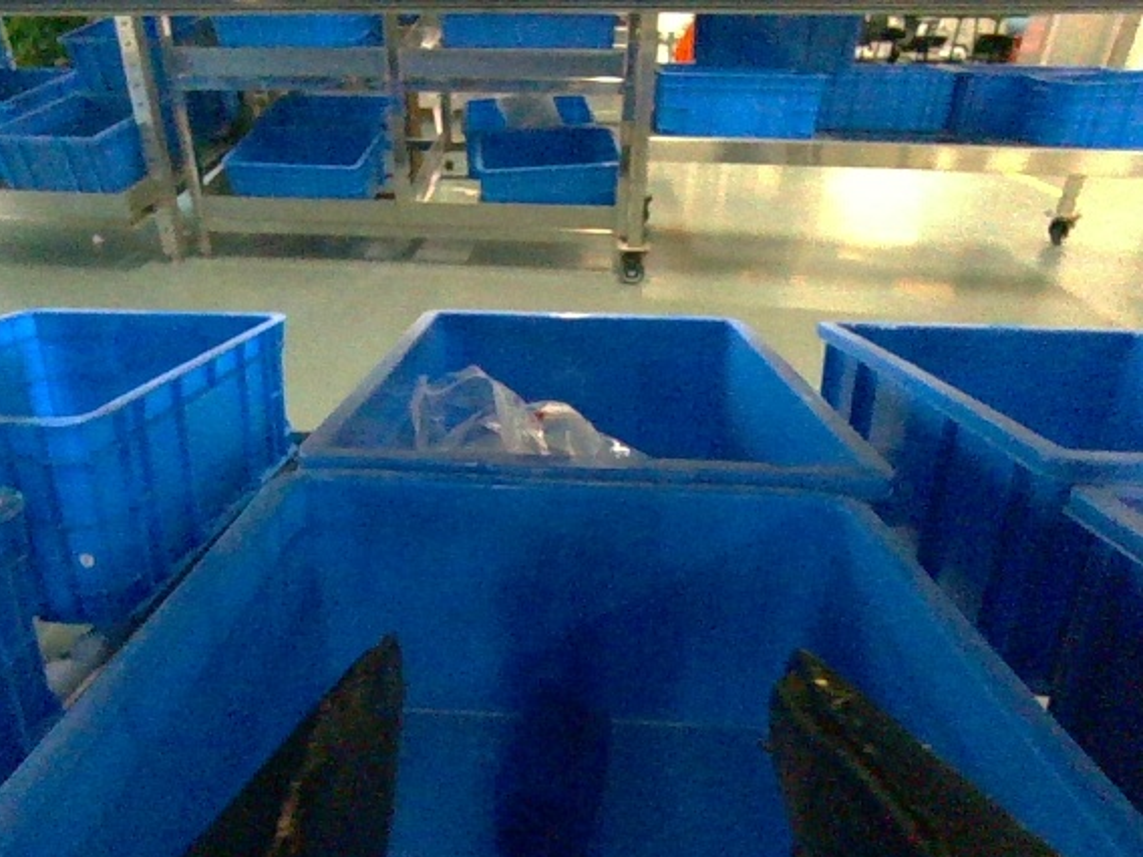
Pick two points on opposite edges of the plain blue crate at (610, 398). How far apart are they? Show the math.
True size ≈ 34.9 cm
Edges: (360, 385), (830, 410)
Size in pixels = √((830 - 360)² + (410 - 385)²) = 471 px
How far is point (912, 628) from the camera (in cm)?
34.7
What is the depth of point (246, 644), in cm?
38.5
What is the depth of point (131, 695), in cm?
28.3
